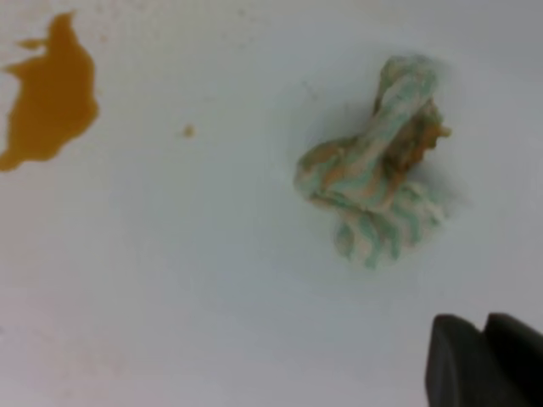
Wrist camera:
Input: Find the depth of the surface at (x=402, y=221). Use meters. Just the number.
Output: 0.300
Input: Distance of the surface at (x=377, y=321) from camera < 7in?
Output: no
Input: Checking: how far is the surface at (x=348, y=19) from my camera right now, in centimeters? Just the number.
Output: 30.6
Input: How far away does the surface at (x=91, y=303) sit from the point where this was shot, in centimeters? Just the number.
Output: 30.6
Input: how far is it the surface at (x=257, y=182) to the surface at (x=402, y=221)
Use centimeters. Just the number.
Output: 8.8
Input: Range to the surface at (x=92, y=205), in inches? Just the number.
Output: 12.1
